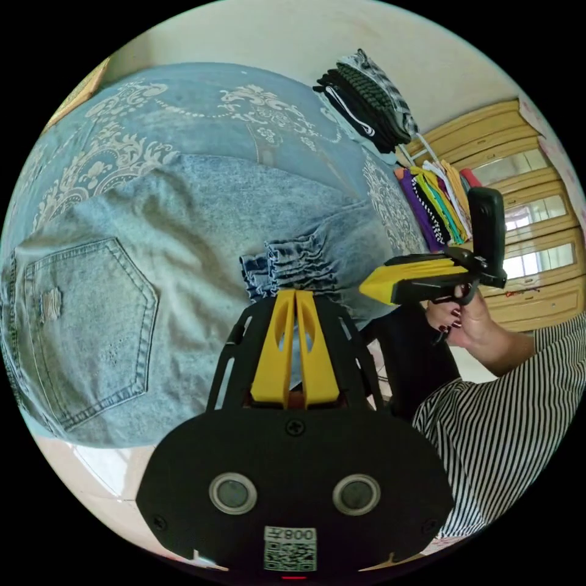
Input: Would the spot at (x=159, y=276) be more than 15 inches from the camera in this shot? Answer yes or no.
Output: No.
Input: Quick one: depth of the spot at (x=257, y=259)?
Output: Approximately 9 inches.
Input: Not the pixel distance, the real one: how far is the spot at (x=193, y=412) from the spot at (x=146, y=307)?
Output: 5 inches
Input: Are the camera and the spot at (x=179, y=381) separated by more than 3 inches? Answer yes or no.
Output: Yes.
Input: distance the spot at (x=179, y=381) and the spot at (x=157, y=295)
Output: They're about 4 inches apart.
